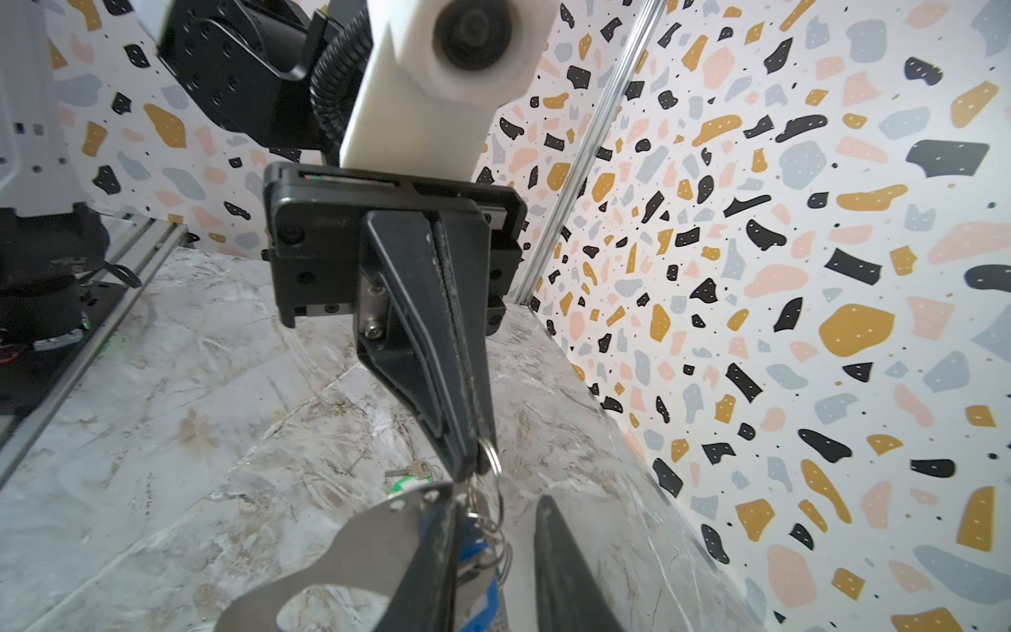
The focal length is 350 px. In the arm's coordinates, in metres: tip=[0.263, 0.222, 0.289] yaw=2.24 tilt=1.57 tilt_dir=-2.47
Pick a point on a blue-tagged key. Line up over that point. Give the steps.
Blue-tagged key: pixel (472, 542)
Spot straight below the gripper: (485, 527)
Offset right in the image ~ -0.004 m
Offset up in the image ~ -0.005 m
Image right, in the arm's axes = (cos(yaw), sin(yaw)) = (cos(2.24), sin(2.24)) = (-0.620, 0.784)
Image up, in the arm's axes = (-sin(yaw), cos(yaw)) = (-0.784, -0.620)
Move = offset right * image right + offset up * image up = -0.004 * (-0.620, 0.784) + (-0.005) * (-0.784, -0.620) = (0.006, 0.000) m
Goal = tip + move = (0.263, 0.222) + (0.006, 0.000) = (0.269, 0.222) m
Length of the move = sqrt(0.006**2 + 0.000**2) = 0.006 m
Already lined up (within 0.02 m)? 0.006 < 0.02, so yes
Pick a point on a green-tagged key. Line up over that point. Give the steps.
Green-tagged key: pixel (414, 470)
Spot straight below the gripper: (485, 527)
Offset right in the image ~ 0.014 m, ignoring height (the point only appears left of the landing spot because of the viewpoint)
Offset up in the image ~ 0.234 m
Image right, in the arm's axes = (cos(yaw), sin(yaw)) = (cos(2.24), sin(2.24)) = (-0.620, 0.784)
Image up, in the arm's axes = (-sin(yaw), cos(yaw)) = (-0.784, -0.620)
Move = offset right * image right + offset up * image up = 0.014 * (-0.620, 0.784) + 0.234 * (-0.784, -0.620) = (-0.192, -0.134) m
Goal = tip + move = (0.263, 0.222) + (-0.192, -0.134) = (0.071, 0.088) m
Length of the move = sqrt((-0.192)**2 + (-0.134)**2) = 0.234 m
Already lined up (within 0.02 m)? 0.234 >= 0.02, so no
